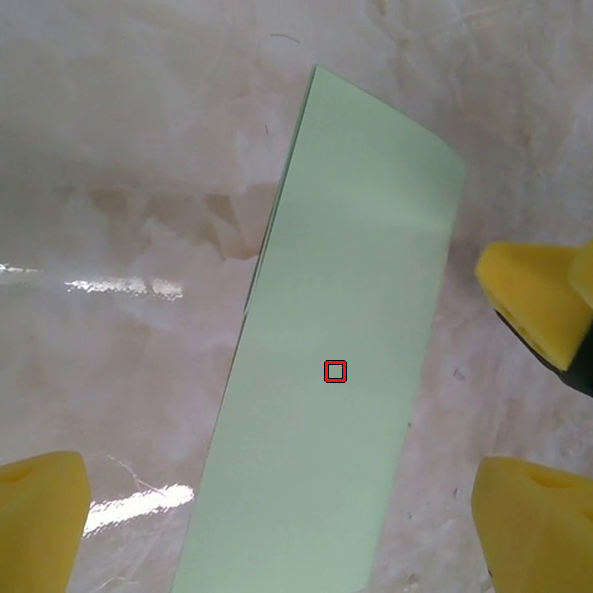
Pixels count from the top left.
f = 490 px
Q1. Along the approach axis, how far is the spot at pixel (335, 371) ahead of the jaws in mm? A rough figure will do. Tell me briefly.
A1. 96 millimetres from the fingertips.

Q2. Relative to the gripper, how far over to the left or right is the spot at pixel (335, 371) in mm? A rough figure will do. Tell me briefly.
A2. It comes to 22 millimetres to the right.

